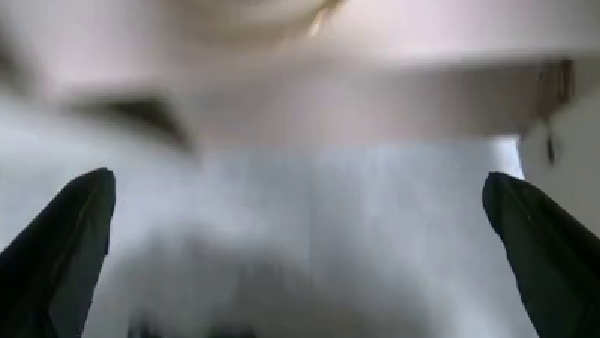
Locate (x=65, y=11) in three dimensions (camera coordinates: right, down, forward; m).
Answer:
(-0.178, -0.119, 0.365)

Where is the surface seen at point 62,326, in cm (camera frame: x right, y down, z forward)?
(-4.6, 3.1, 9.1)

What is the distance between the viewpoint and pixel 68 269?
9.5cm

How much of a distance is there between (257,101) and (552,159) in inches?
13.58

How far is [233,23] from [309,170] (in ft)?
1.450

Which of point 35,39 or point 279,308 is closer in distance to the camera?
point 35,39

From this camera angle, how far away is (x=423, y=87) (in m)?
0.602

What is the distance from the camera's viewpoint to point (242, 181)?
0.769 m

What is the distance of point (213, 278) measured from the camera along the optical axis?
0.765 metres

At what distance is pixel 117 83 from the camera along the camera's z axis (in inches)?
13.94

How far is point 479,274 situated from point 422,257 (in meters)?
0.079

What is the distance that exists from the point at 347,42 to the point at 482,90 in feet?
1.044

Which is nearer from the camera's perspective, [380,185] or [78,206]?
[78,206]

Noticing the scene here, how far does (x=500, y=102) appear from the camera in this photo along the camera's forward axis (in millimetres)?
582

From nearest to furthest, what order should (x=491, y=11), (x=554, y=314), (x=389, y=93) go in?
(x=554, y=314), (x=491, y=11), (x=389, y=93)

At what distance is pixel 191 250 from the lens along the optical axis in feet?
2.551

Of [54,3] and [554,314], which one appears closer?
[554,314]

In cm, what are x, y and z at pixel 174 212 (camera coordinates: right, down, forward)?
(-20.6, 7.1, 78.7)

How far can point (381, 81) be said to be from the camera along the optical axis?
618 millimetres

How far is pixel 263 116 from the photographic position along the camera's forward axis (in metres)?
0.636

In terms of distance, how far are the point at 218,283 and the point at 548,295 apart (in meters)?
0.700

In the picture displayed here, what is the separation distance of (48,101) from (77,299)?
0.315 meters

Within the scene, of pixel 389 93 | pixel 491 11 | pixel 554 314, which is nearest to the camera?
pixel 554 314
